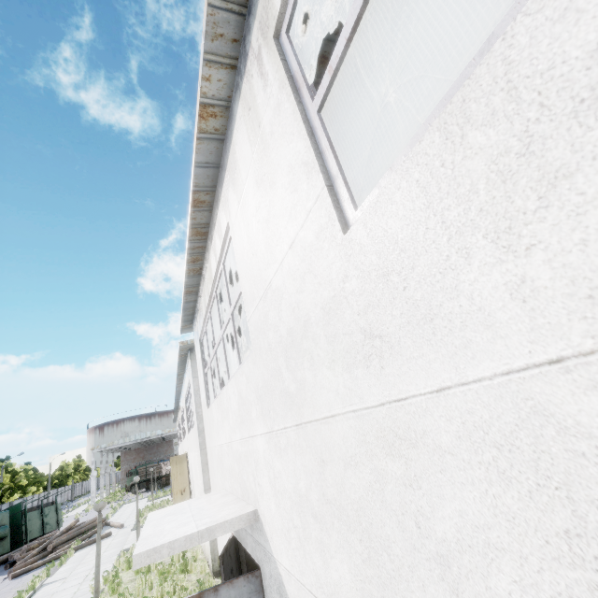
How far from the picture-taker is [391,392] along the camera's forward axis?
4.95 feet

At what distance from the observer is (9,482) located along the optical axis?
5066 cm

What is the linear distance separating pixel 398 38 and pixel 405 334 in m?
4.49

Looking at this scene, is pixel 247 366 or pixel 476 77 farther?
pixel 247 366

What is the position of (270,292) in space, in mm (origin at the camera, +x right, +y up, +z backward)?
(-291, 62, -3051)

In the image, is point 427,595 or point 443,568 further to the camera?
point 427,595

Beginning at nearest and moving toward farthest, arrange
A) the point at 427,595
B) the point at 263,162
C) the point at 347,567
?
the point at 427,595 < the point at 347,567 < the point at 263,162

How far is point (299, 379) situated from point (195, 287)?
6.41 meters

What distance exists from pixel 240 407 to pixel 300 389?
2461 millimetres

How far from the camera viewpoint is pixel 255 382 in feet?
12.4

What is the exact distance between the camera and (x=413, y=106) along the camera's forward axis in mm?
5055

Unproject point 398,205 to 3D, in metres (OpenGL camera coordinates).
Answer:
(0.46, 0.44, -1.39)

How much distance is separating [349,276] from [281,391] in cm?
164

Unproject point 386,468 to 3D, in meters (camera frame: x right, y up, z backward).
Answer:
(0.46, -0.90, -1.59)

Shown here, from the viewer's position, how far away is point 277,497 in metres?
3.29

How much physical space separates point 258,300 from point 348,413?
73.8 inches

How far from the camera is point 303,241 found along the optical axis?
7.56 feet

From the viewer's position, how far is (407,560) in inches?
58.4

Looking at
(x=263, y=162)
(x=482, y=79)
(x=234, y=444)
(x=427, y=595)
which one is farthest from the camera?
(x=234, y=444)

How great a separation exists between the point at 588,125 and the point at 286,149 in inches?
81.1

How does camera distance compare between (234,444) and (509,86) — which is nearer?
(509,86)

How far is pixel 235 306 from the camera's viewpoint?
4.84 m

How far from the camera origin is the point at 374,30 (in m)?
3.75
